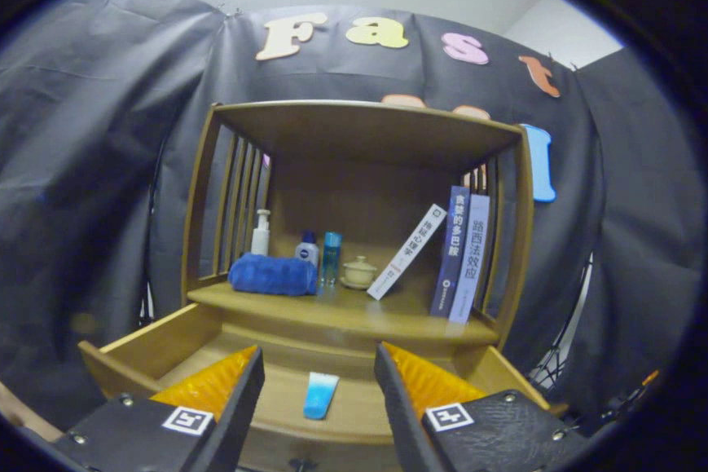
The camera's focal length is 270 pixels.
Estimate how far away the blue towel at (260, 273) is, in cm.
52.7
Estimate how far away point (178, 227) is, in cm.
75.7
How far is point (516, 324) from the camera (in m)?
0.675
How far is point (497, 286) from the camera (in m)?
0.688
